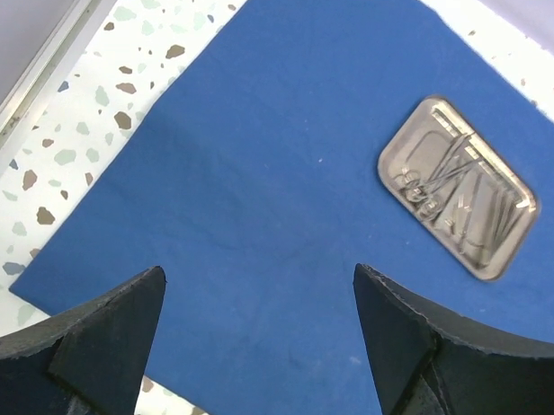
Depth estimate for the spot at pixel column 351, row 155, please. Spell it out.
eighteen inches

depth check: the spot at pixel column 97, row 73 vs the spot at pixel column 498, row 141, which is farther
the spot at pixel column 498, row 141

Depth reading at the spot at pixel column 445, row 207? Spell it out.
nineteen inches

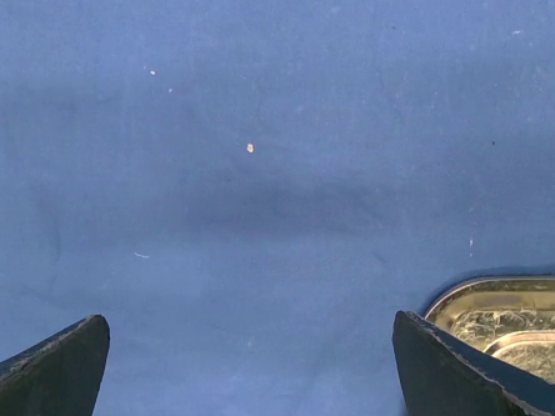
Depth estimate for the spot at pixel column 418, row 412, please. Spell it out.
five inches

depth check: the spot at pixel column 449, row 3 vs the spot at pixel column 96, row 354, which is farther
the spot at pixel column 449, row 3

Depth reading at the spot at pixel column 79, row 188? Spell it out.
nine inches

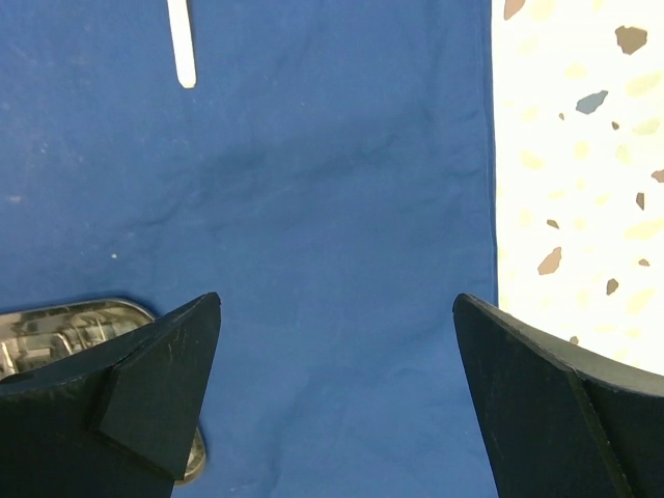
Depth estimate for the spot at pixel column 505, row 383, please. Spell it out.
four inches

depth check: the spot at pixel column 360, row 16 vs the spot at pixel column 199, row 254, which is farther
the spot at pixel column 199, row 254

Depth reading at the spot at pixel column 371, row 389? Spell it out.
twelve inches

